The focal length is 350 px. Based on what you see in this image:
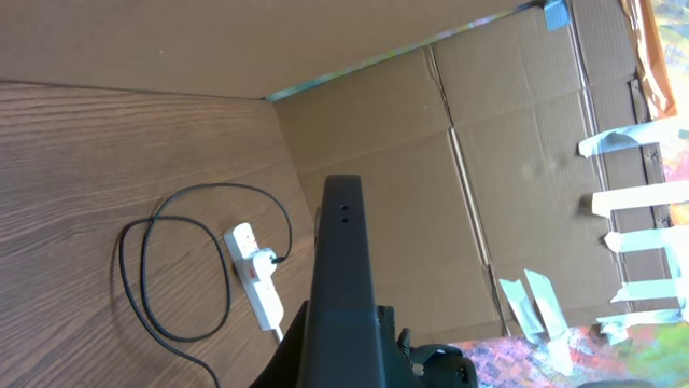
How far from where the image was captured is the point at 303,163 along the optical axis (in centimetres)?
100.6

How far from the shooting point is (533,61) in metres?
0.81

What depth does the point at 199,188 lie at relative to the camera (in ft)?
2.00

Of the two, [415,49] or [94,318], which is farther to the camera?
[415,49]

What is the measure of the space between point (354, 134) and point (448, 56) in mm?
302

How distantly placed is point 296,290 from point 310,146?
39.7 centimetres

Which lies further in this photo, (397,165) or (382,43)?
(397,165)

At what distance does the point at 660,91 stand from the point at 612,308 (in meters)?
0.54

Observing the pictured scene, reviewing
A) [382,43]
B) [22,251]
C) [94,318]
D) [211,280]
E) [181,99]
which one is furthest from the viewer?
[382,43]

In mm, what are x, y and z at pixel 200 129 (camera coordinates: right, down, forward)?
(-272, -121, 655)

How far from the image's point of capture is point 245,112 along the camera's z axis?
0.84 metres

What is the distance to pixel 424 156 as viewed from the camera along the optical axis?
3.014 feet

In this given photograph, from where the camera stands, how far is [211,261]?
1.936 ft

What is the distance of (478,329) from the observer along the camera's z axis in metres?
0.98

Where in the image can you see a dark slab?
(343, 248)

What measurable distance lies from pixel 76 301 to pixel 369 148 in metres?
0.72

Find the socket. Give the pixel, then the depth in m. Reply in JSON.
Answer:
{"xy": [256, 277], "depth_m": 0.625}

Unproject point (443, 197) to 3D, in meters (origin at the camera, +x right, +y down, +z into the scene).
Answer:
(0.259, 0.009, 0.931)

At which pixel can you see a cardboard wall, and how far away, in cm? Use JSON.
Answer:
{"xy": [486, 162], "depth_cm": 88.7}

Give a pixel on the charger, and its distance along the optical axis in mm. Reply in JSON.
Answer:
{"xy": [136, 281], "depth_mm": 447}

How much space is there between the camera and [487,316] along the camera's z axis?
97.0cm
